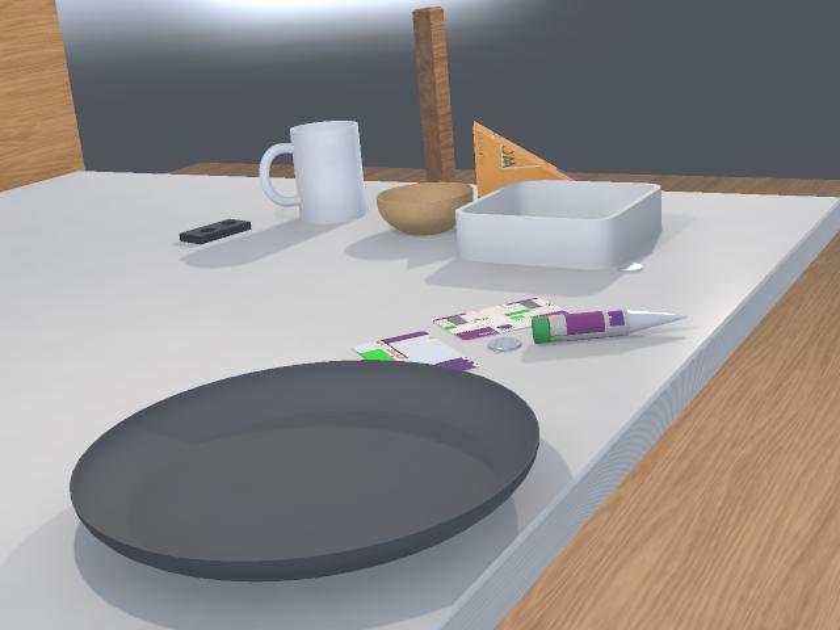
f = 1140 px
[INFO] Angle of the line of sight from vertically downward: 72 degrees
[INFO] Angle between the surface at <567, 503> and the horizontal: 89 degrees
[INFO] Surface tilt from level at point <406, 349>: 0 degrees
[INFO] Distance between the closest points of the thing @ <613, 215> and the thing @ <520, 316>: 7.9 cm
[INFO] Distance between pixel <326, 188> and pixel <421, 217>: 13.8 cm
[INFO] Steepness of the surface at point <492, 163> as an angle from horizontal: 90 degrees
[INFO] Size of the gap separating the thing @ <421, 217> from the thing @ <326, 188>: 5.3 cm
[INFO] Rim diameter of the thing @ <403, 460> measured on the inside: 22.5 cm
